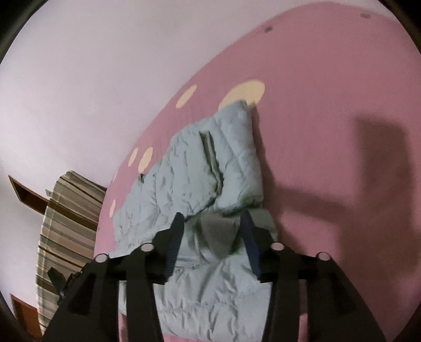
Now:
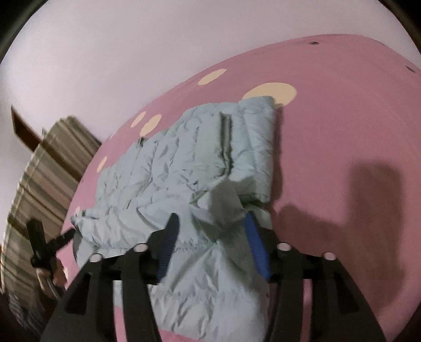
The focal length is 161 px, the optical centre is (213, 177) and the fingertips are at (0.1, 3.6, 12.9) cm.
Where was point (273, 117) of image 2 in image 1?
[247, 119]
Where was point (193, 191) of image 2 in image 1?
[196, 212]
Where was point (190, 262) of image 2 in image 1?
[209, 274]
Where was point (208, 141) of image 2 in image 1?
[197, 161]
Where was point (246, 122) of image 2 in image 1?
[225, 133]
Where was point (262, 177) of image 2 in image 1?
[251, 181]
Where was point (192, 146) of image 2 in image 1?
[185, 170]
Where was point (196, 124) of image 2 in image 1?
[183, 148]
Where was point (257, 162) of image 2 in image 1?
[243, 168]
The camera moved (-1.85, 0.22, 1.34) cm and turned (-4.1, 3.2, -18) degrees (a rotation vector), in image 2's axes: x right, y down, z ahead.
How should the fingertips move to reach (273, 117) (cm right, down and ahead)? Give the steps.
In image 1: (247, 119)
Lens distortion: too large to triangulate
Depth by eye ≈ 19.3 cm
Right of the camera ≈ 7.9 cm
Down from the camera ≈ -8.0 cm
Offset = (right, down, depth) - fingertips = (7.9, -8.0, 19.3) - (0.1, 3.6, 12.9) = (7.8, -11.6, 6.4) cm
Between the fingers? no
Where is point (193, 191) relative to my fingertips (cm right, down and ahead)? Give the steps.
In image 1: (196, 212)
Lens distortion: small
Corrected for the turn = (196, 212) rotated by (4.1, -3.2, 18) degrees = (179, 192)
Parallax in x = 179 - 193 = -14 px
Pixels from centre = 179 - 213 = -34 px
Depth = (focal length × move right - pixels from centre × move ahead) / parallax = (161 × (-1.85) - (-34) × 1.34) / (-14) = (-297.85 - (-45.56)) / (-14) = -252.29 / (-14) = 18.0 cm
Right of the camera = (x - centre x) × depth / focal length = (193 - 213) × 18.0 / 161 = -2.2 cm
Down from the camera = (y - centre y) × depth / focal length = (191 - 177) × 18.0 / 161 = 1.6 cm
Offset = (right, down, depth) - fingertips = (-2.2, 1.6, 18.0) - (0.1, 3.6, 12.9) = (-2.3, -2.0, 5.1) cm
Between the fingers? no
